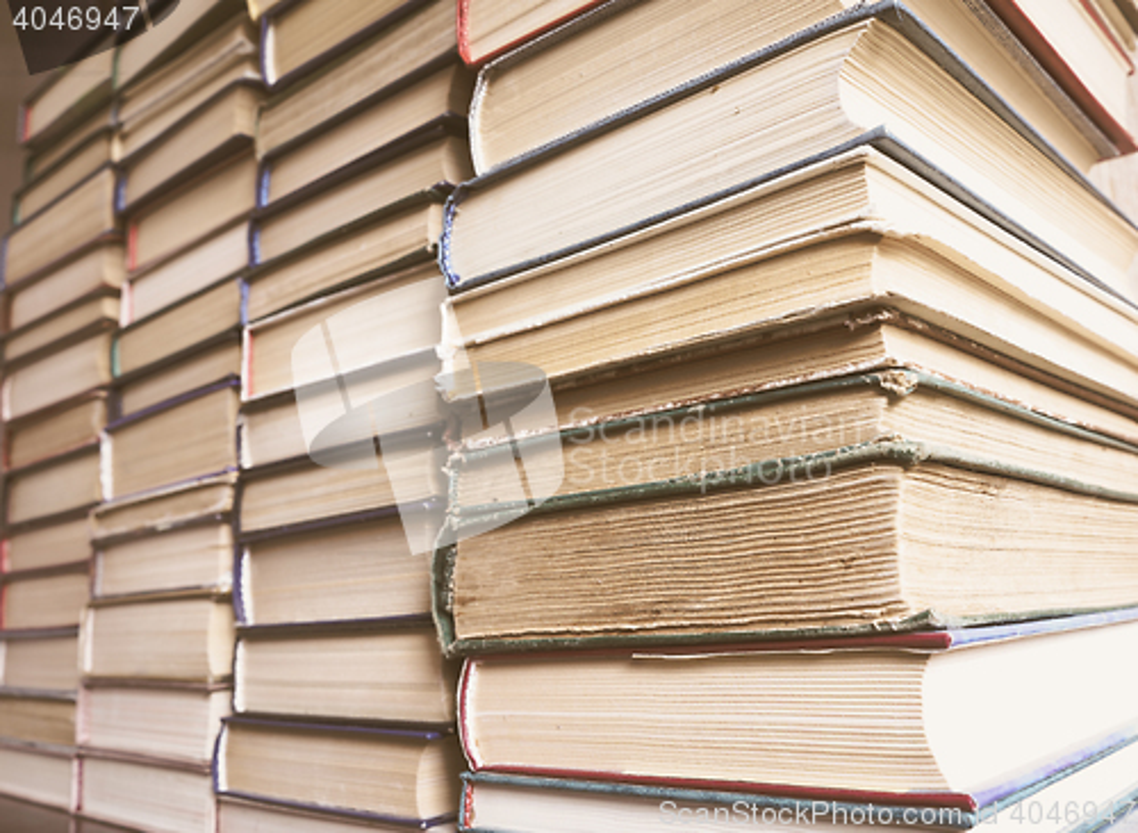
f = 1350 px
the old book at x=344, y=674 z distance from camera:
68 centimeters
pixel x=927, y=258 → the old book at x=344, y=674 length:
35 centimeters
depth margin pixel x=278, y=702 over pixel x=465, y=572:
10 centimeters
pixel x=278, y=137 depth:
77 centimeters
camera depth of pixel x=927, y=258:
53 centimeters
pixel x=465, y=572 distance from pixel x=278, y=702:
17 centimeters
